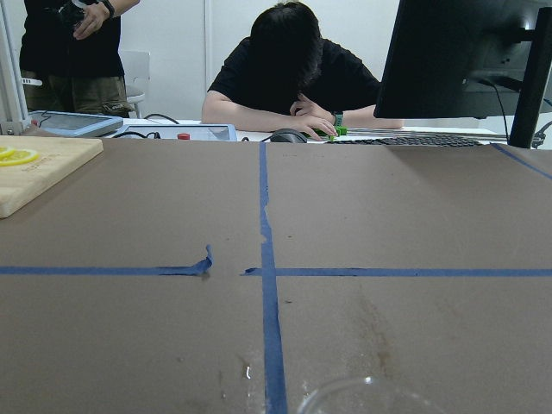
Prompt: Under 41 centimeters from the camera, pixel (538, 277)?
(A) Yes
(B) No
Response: A

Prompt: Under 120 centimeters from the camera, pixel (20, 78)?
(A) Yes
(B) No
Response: A

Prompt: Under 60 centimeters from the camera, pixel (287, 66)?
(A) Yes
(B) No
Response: B

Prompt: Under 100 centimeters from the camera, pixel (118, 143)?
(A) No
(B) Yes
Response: B

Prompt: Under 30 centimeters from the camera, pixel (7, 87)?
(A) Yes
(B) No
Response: B

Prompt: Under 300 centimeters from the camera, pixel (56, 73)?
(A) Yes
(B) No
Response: A

